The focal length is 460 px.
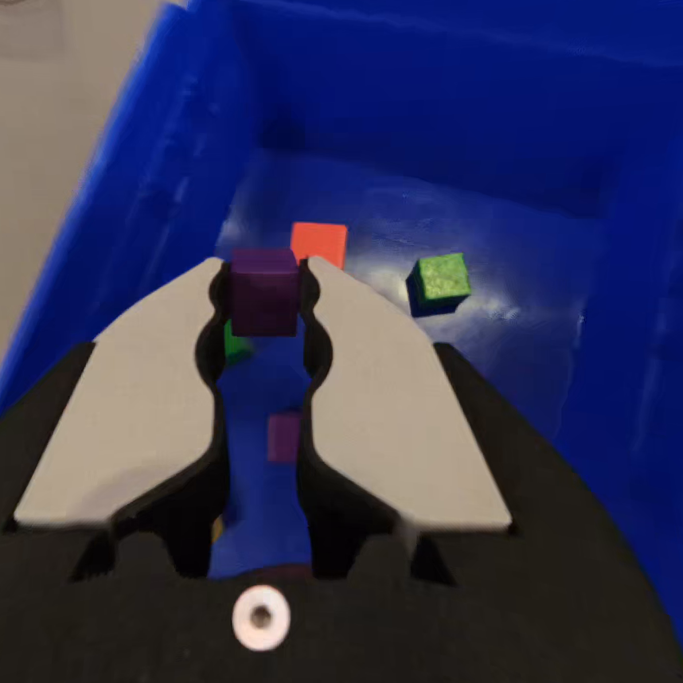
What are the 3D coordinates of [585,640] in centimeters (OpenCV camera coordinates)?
(2.5, 3.2, 6.0)

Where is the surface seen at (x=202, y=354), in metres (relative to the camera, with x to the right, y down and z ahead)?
(-0.029, 0.002, 0.090)

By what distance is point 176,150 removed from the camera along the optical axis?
179 millimetres

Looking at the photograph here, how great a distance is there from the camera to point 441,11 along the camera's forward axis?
0.563 ft

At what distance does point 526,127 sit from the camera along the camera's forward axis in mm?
216

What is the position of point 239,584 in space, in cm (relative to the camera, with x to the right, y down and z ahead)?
(-1.2, 2.7, 5.4)

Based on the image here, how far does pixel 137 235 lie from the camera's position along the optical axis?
0.561 feet

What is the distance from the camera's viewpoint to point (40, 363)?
14.2 cm

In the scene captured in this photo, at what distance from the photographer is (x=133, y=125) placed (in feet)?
0.489

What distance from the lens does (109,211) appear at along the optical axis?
0.151 m

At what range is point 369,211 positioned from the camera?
245 millimetres

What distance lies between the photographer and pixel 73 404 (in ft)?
0.244
